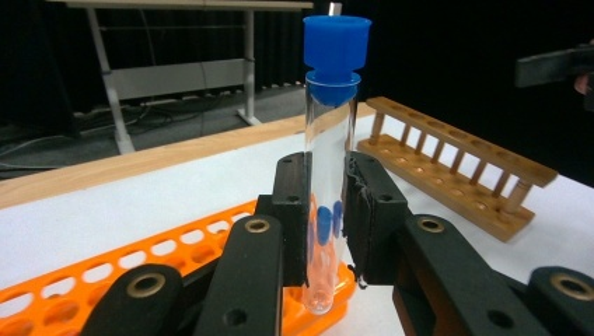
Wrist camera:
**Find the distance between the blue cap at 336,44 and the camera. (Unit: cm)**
I'd say 6.0 centimeters.

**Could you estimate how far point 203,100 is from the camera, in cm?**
It's roughly 223.8 centimeters from the lens.

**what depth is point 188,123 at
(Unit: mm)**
Its depth is about 1908 millimeters.

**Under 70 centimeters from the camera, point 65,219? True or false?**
true

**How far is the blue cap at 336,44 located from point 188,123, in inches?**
Roughly 78.3 inches in a straight line.

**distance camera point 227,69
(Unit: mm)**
I'd say 1790 millimeters.

